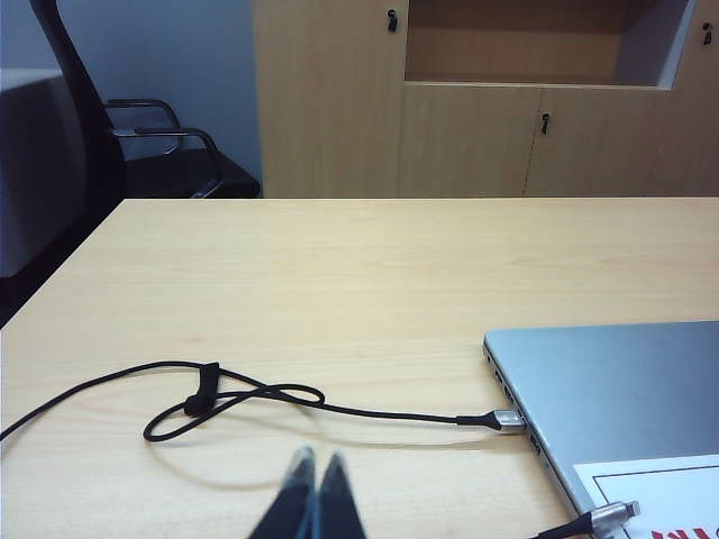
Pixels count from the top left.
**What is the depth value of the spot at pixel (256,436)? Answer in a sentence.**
The spot at pixel (256,436) is at a depth of 31.7 cm.

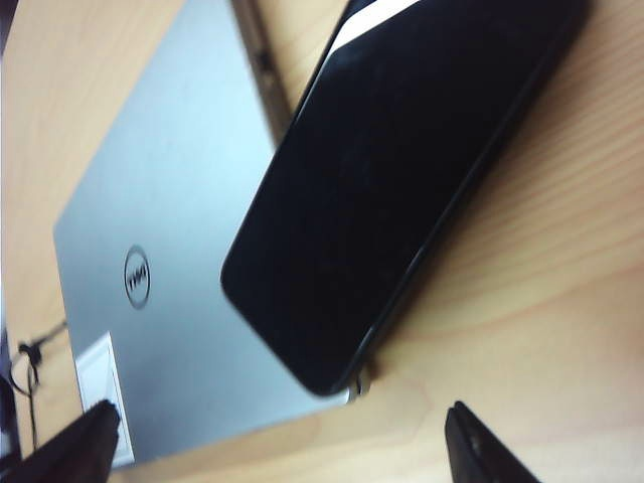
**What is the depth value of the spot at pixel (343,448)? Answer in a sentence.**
The spot at pixel (343,448) is at a depth of 20.7 cm.

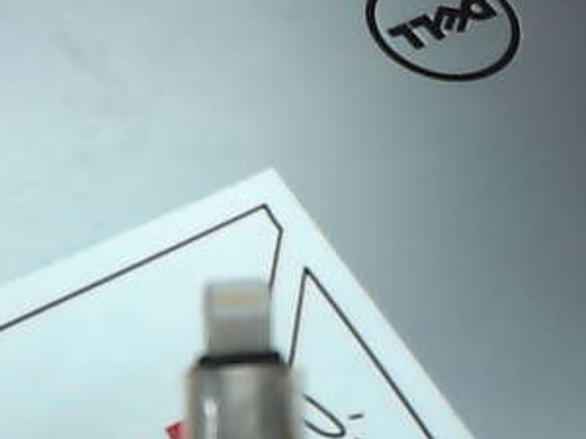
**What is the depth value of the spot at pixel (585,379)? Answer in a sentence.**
The spot at pixel (585,379) is at a depth of 17.6 cm.

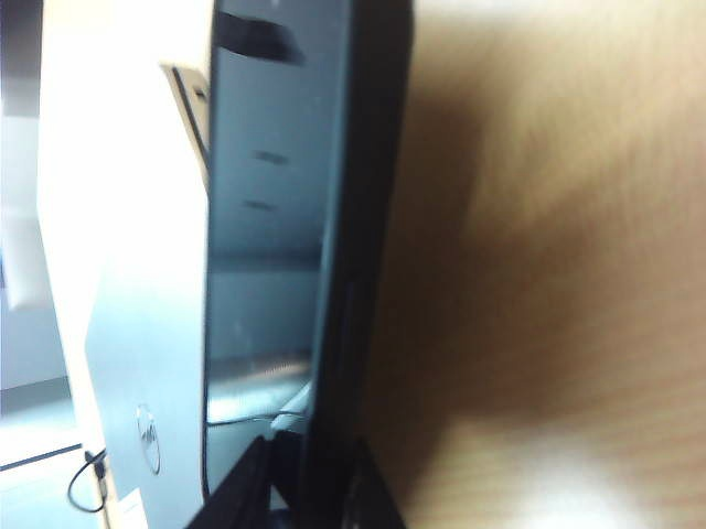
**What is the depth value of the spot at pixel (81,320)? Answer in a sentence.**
The spot at pixel (81,320) is at a depth of 54.2 cm.

